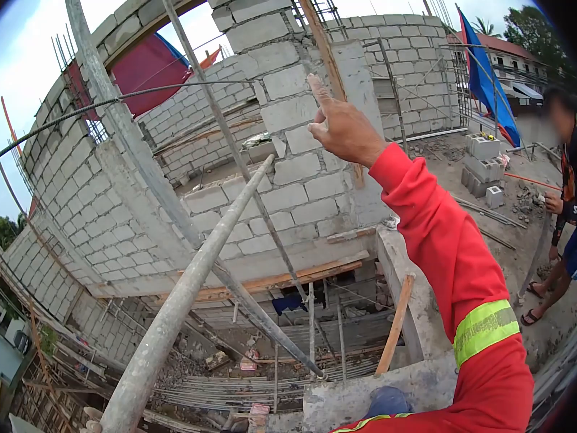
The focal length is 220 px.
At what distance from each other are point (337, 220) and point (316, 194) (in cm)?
37.3

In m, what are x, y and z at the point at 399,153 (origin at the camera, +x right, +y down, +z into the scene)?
(0.141, -0.081, 0.249)

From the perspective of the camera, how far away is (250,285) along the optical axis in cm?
251.4

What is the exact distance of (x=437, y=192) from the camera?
22.5 centimetres

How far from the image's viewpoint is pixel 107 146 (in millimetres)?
1528

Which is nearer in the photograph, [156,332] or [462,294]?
[462,294]

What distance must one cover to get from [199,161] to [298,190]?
4.347 metres

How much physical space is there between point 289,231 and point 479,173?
7.270ft

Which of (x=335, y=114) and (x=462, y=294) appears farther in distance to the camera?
(x=335, y=114)

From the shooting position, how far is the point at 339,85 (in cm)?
128.5

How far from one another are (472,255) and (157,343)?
0.430 metres

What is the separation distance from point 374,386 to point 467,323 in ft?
4.143

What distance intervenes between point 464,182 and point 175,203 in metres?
2.963

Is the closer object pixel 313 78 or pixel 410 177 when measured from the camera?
pixel 410 177

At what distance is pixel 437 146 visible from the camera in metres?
2.840

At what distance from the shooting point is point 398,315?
4.256 ft

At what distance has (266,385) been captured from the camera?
3.581 metres

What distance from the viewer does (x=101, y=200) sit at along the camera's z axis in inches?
72.27

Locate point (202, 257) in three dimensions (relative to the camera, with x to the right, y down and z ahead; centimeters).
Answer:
(-18.7, 9.0, 45.3)

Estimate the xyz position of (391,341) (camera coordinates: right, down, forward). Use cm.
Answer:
(70.9, 82.6, 119.1)

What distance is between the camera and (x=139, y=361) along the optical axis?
20.1 centimetres
